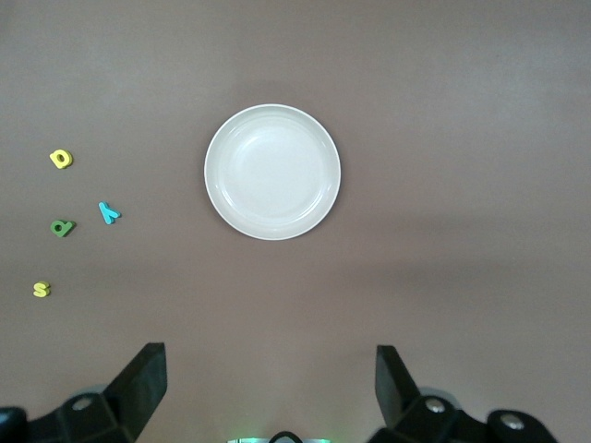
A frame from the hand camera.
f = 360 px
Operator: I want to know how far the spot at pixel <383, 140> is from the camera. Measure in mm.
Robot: About 536 millimetres.
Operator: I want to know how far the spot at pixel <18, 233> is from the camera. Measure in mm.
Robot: About 561 millimetres.
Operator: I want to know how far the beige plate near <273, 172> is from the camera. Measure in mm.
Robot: About 541 millimetres.
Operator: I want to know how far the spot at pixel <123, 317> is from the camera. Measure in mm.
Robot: About 599 millimetres.
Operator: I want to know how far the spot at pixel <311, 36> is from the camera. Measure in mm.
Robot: About 500 millimetres.
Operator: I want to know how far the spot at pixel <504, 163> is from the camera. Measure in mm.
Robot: About 547 millimetres.
